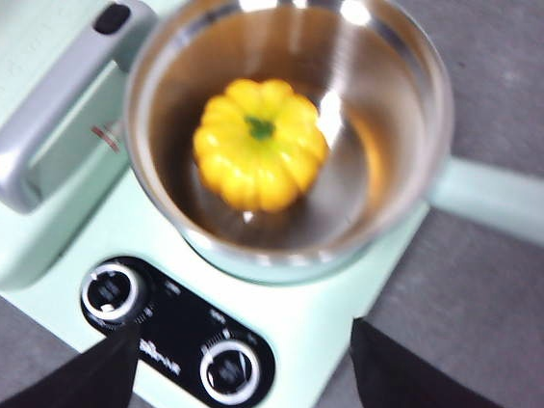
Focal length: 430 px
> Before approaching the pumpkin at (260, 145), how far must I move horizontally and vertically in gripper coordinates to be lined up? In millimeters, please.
Right 9 millimeters, then up 29 millimeters.
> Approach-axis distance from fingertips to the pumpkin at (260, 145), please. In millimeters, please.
138 millimeters.
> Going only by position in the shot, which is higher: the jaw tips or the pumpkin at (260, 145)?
The pumpkin at (260, 145).
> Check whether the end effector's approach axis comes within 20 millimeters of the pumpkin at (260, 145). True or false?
false
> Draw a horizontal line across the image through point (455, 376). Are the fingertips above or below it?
Above.
